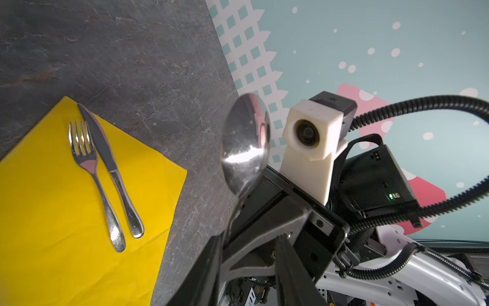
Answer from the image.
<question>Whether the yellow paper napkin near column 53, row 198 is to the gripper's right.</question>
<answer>no</answer>
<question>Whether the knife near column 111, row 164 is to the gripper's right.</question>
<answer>no</answer>
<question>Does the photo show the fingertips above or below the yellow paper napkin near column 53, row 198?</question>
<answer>below</answer>
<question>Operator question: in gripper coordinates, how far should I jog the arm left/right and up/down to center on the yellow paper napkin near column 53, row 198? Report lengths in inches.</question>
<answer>left 8.4, down 1.7</answer>
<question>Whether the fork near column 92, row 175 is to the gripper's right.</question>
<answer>no</answer>
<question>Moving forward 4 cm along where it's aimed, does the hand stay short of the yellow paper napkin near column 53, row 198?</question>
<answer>yes</answer>
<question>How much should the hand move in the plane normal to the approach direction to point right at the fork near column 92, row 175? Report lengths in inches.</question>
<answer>left 7.8, down 1.6</answer>
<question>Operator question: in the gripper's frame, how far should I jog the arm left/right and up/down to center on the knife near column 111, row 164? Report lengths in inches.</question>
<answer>left 7.5, down 1.5</answer>
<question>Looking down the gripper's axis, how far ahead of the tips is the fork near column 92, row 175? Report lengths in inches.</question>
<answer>4.9</answer>
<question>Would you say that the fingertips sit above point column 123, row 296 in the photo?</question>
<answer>yes</answer>
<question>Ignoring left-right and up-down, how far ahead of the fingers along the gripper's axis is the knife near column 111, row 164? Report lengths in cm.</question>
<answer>14.6</answer>
